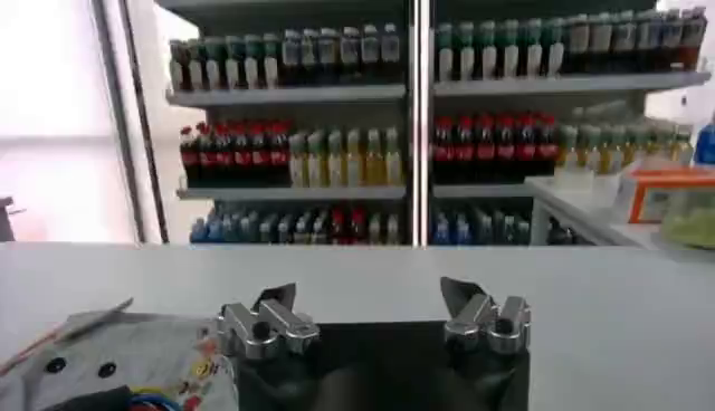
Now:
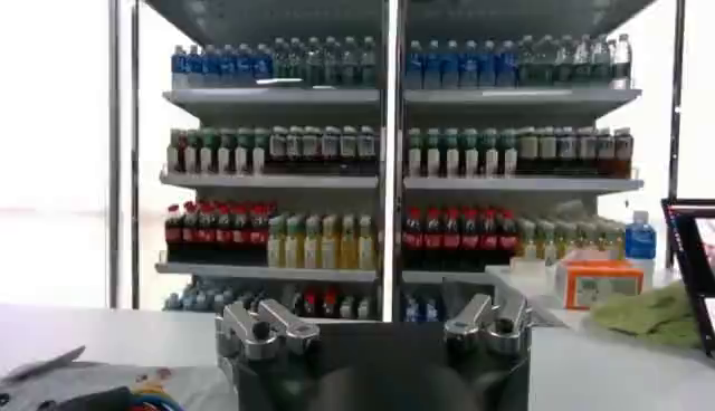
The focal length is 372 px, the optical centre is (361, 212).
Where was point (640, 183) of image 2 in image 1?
[706, 76]
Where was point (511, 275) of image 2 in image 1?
[554, 186]
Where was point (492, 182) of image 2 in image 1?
[533, 84]
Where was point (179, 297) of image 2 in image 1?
[205, 222]
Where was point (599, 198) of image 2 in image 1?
[649, 96]
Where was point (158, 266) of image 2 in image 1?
[179, 192]
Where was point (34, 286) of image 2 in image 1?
[62, 216]
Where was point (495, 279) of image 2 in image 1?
[535, 191]
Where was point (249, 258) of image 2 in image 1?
[272, 179]
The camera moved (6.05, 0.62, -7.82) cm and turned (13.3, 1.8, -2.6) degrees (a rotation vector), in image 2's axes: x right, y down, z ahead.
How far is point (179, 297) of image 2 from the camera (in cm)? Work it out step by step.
In image 1: (205, 222)
Lens distortion: small
Without the rotation = (205, 222) rotated by (-13.3, -1.8, 2.6) degrees = (183, 303)
Disparity in y = 303 − 297 = 6 px, too small to triangulate
Estimated depth ≈ 161.3 cm
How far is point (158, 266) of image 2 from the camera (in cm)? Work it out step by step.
In image 1: (179, 192)
Lens distortion: small
Without the rotation = (179, 192) rotated by (-13.3, -1.8, 2.6) degrees = (161, 271)
Disparity in y = 271 − 266 = 5 px, too small to triangulate
Estimated depth ≈ 150.8 cm
